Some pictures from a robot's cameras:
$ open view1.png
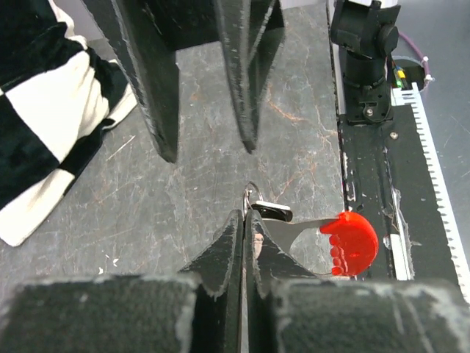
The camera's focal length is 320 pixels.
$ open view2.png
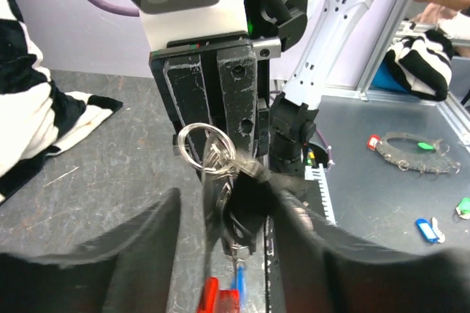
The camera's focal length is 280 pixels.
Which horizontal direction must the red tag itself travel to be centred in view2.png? Left.
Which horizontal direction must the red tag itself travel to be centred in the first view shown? Left.
